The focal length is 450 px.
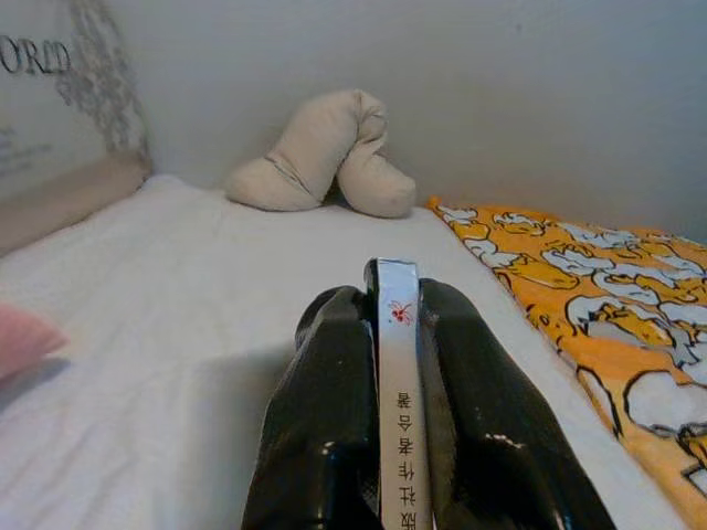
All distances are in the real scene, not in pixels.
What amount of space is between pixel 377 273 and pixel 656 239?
1399 mm

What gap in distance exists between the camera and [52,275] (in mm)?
639

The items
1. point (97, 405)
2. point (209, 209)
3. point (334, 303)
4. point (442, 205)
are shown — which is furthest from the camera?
point (442, 205)

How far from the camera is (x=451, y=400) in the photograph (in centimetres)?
6.3

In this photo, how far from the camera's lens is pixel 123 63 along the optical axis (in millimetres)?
1132

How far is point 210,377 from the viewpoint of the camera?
46.8 cm

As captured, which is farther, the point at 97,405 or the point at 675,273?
the point at 675,273

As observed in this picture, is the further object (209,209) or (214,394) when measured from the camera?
(209,209)

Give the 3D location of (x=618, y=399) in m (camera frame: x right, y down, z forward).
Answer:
(0.293, 0.151, 0.493)

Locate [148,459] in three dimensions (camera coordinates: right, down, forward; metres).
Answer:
(-0.162, 0.158, 0.357)

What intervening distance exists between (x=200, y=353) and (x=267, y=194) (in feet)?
2.02

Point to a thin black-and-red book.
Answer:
(396,420)

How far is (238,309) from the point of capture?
61.1 centimetres

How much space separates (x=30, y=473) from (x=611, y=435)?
516 mm

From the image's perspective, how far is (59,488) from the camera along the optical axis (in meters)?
0.32

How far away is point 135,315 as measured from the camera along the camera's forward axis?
1.853 feet

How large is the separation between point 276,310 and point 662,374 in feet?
1.60

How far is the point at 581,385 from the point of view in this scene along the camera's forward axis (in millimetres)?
532
